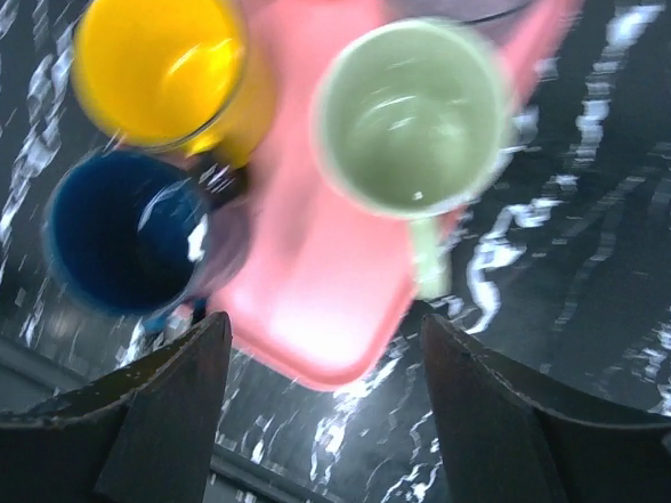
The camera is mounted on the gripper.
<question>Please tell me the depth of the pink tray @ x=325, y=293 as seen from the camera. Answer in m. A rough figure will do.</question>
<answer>Somewhere near 0.30 m.</answer>
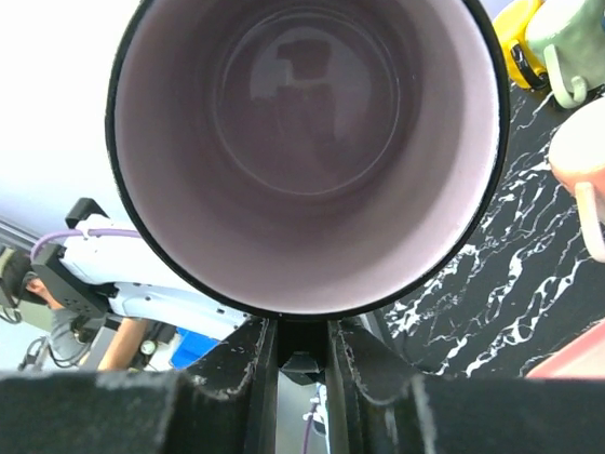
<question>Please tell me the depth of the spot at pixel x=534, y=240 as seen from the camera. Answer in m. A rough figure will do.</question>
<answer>Somewhere near 0.44 m.</answer>
